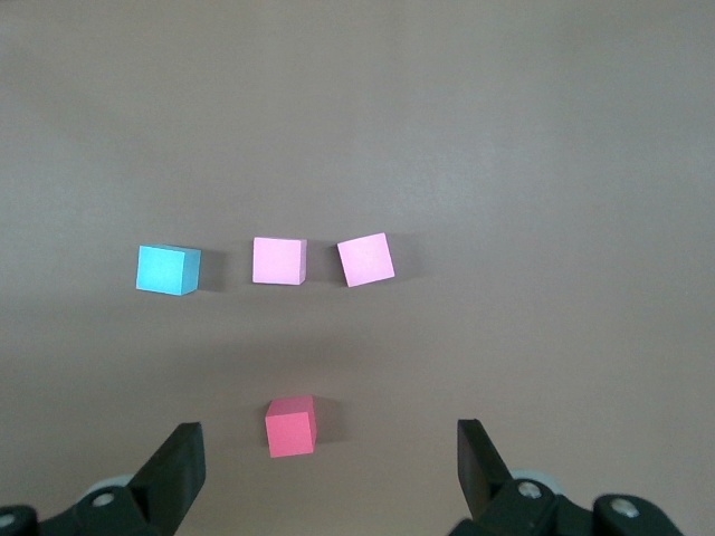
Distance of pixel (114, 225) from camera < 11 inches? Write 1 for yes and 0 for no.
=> 0
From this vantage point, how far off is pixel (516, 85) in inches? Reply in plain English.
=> Pixel (516, 85) has a depth from the camera of 23.5 inches.
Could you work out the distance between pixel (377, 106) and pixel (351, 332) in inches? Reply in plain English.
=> The vector from pixel (377, 106) to pixel (351, 332) has a length of 12.7 inches.
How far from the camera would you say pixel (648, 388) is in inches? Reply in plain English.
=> The photo places pixel (648, 388) at a depth of 24.8 inches.
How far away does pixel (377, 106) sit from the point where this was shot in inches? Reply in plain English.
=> The camera sees pixel (377, 106) at a depth of 23.7 inches.
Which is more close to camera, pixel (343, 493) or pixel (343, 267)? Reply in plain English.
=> Of pixel (343, 493) and pixel (343, 267), the camera is closer to pixel (343, 267).
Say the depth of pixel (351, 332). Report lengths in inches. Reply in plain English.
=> Relative to the camera, pixel (351, 332) sits at a depth of 24.8 inches.
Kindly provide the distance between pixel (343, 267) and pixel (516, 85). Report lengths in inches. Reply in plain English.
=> The vector from pixel (343, 267) to pixel (516, 85) has a length of 13.8 inches.
